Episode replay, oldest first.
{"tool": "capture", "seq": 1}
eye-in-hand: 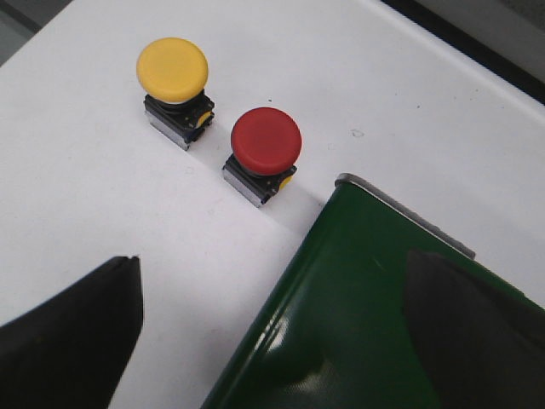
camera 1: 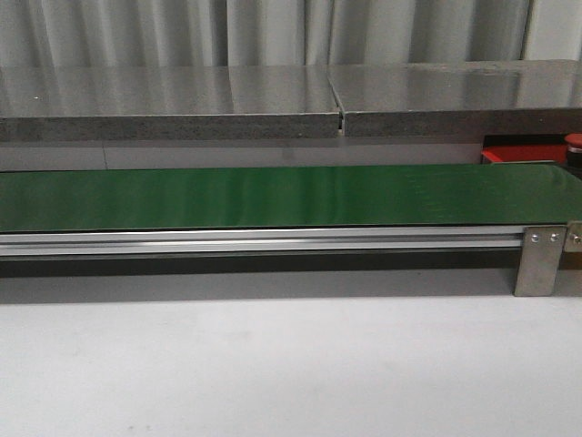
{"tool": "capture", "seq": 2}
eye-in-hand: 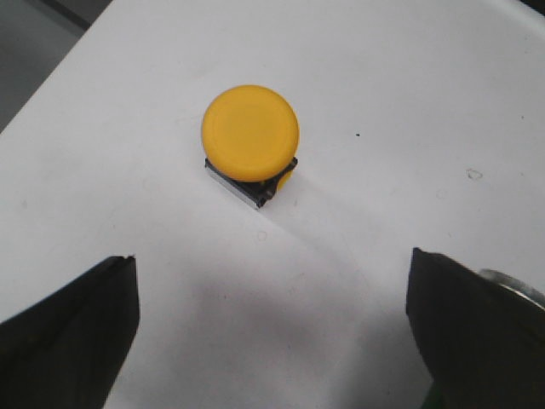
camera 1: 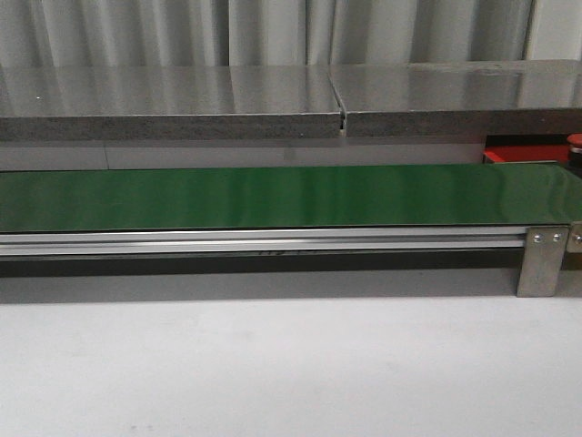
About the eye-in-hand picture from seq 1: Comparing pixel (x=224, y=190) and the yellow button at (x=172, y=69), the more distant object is pixel (x=224, y=190).
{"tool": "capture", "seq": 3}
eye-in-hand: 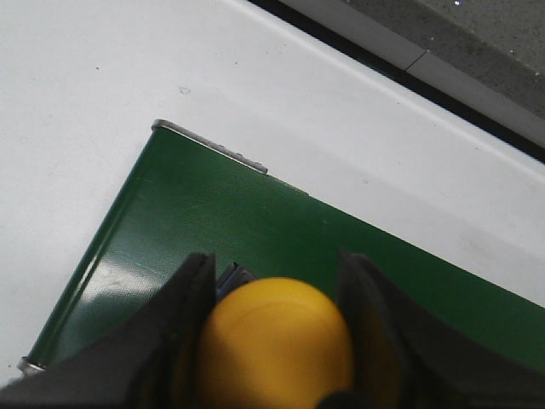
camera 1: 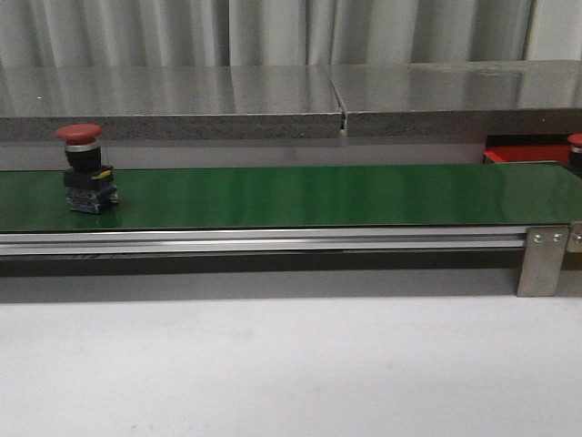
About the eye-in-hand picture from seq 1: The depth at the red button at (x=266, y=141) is nine inches.
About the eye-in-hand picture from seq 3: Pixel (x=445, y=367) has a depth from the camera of three inches.
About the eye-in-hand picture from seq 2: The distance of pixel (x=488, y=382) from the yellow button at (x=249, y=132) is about four inches.
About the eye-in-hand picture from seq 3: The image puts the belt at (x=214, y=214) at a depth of ten inches.
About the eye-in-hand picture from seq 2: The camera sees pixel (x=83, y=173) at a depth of nine inches.
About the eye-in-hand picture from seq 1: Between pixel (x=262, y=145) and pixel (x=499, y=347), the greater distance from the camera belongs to pixel (x=262, y=145).
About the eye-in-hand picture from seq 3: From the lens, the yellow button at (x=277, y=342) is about four inches away.
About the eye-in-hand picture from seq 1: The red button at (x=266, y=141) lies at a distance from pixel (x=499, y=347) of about six inches.
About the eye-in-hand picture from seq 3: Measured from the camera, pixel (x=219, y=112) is fourteen inches away.
